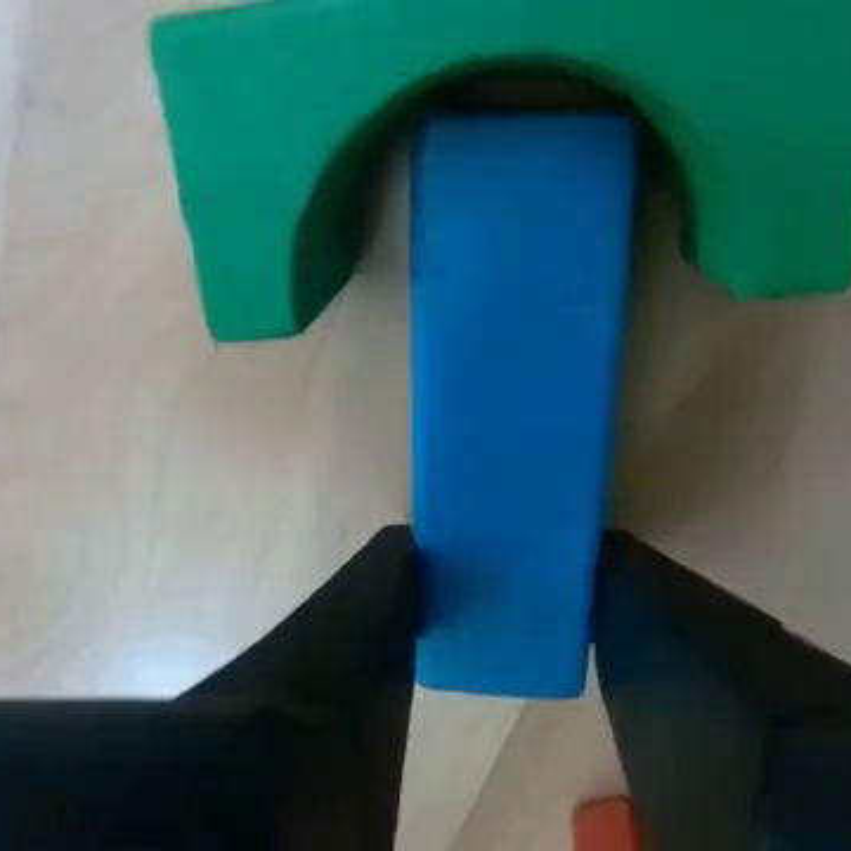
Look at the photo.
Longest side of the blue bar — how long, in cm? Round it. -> 7
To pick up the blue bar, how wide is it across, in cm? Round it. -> 2
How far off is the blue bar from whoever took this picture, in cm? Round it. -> 9
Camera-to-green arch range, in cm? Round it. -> 7
